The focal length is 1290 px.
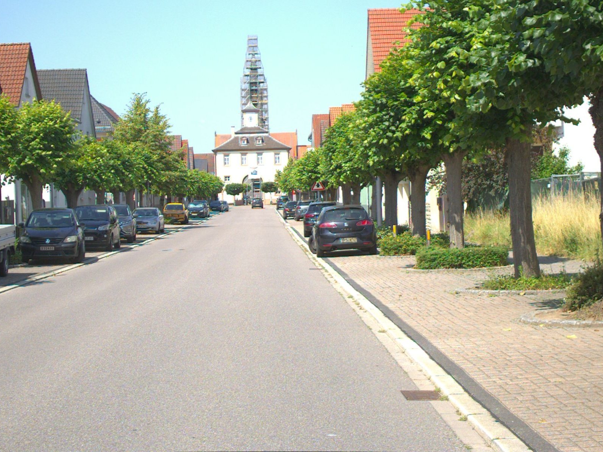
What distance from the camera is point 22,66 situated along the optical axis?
58771mm

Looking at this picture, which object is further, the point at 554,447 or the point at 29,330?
the point at 29,330

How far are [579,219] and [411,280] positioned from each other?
7412 millimetres

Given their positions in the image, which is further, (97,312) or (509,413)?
(97,312)

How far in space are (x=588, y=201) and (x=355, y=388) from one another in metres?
21.5

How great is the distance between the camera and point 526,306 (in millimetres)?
17480

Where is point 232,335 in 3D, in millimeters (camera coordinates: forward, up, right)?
(14924, -1261, -797)

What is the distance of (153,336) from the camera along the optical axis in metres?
14.8

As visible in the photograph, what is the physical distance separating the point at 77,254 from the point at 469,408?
90.3 ft

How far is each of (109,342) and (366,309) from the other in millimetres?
5348

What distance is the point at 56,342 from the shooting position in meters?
14.7

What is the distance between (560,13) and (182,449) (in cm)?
738

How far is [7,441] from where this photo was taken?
825cm

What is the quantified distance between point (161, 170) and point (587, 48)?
61.1m

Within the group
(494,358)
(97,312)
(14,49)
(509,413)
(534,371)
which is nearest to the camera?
(509,413)

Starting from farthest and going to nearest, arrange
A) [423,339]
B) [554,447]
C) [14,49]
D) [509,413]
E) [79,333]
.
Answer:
[14,49] > [79,333] > [423,339] > [509,413] > [554,447]

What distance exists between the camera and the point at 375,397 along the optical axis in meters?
10.3

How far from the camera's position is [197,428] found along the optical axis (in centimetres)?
882

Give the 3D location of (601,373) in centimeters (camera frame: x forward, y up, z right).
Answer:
(1086, -122, 251)

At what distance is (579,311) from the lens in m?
15.6

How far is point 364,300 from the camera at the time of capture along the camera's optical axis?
20.1 metres

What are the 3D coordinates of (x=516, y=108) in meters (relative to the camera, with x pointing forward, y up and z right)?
(16.26, 1.47, 2.70)

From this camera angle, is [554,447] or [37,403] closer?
[554,447]
